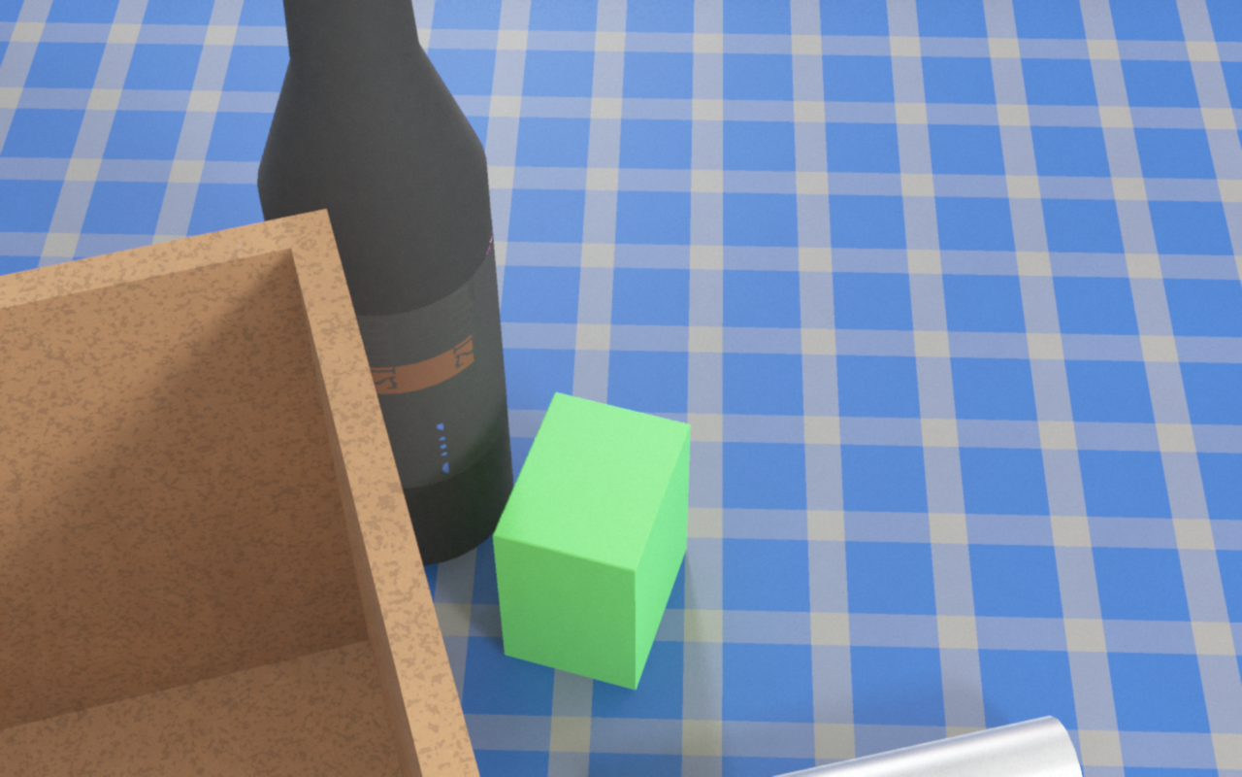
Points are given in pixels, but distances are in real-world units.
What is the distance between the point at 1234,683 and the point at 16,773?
35.0cm

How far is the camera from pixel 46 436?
0.472 m

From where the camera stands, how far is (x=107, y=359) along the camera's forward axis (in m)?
0.458

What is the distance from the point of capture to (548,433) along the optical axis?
0.551 meters

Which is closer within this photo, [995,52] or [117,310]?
[117,310]

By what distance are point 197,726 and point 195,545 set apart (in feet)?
0.221

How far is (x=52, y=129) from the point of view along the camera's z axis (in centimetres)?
72.3

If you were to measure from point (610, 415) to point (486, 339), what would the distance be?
0.043 m

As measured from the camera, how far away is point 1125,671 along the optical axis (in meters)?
0.571

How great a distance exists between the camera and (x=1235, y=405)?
24.98 inches

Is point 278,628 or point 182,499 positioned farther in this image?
point 278,628

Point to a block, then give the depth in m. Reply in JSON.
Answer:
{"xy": [593, 539], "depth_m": 0.527}

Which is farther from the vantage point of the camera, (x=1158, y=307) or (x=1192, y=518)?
(x=1158, y=307)

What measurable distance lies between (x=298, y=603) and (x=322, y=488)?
5.1 cm

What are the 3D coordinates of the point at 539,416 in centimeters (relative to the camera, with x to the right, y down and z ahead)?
(-2.7, 0.9, 63.4)

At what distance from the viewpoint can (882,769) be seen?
1.713 feet

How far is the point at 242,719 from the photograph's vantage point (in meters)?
0.560

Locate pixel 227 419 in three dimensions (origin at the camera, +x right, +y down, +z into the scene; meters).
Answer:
(-0.098, 0.008, 0.486)
